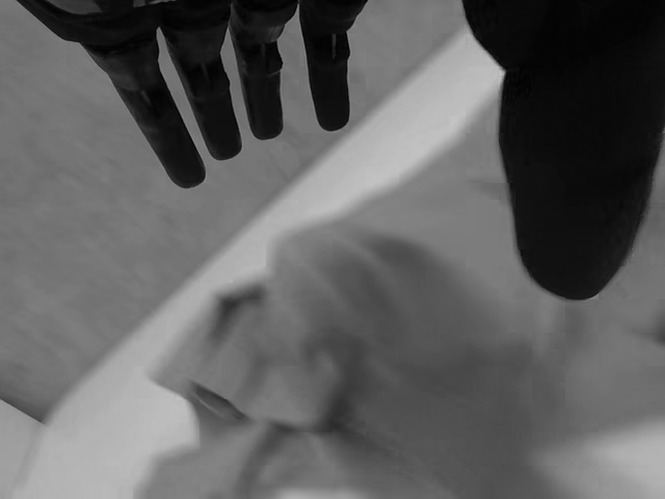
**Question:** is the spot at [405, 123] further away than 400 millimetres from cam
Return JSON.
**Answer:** {"estimate": true}

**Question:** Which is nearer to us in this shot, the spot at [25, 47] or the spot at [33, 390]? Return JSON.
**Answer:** {"estimate": "spot at [25, 47]"}

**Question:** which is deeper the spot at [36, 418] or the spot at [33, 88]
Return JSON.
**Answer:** {"estimate": "spot at [36, 418]"}

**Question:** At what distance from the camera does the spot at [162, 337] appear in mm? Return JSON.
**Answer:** {"estimate_mm": 600}

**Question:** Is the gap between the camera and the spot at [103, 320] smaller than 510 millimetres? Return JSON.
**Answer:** {"estimate": false}

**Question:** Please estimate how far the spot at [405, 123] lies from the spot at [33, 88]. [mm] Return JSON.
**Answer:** {"estimate_mm": 539}

